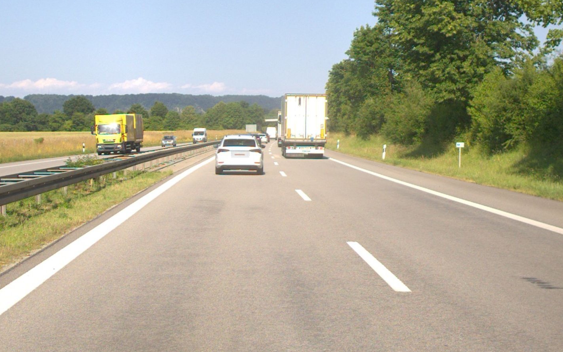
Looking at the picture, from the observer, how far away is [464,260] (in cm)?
1656

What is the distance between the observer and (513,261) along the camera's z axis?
16.6 m

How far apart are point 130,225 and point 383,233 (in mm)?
4056

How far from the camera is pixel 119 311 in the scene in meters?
11.4

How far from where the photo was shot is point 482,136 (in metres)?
71.1

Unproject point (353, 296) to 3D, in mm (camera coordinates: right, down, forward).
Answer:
(671, 1119, 12814)

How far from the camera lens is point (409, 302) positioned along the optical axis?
1232 cm

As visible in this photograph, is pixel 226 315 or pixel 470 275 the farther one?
pixel 470 275

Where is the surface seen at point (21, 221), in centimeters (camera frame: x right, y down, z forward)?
(-409, 72, 2136)

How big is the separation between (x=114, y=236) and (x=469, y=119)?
6030 centimetres

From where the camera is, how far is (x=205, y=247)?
58.8ft

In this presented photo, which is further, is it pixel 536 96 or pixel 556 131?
pixel 536 96

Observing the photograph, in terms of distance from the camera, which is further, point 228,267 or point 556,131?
point 556,131

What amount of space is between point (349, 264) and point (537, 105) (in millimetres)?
43379

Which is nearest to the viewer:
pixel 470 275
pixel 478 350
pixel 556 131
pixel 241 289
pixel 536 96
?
pixel 478 350

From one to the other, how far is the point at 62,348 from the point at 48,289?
11.4 ft

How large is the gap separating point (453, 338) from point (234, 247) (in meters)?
7.95

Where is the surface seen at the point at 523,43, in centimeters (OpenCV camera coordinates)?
(1301, -703, 7331)

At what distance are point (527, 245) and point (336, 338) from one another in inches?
365

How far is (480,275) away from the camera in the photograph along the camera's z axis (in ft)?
48.5

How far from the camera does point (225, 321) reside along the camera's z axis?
11.0m

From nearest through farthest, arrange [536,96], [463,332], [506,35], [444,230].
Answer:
[463,332]
[444,230]
[536,96]
[506,35]

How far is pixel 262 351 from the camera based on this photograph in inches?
375
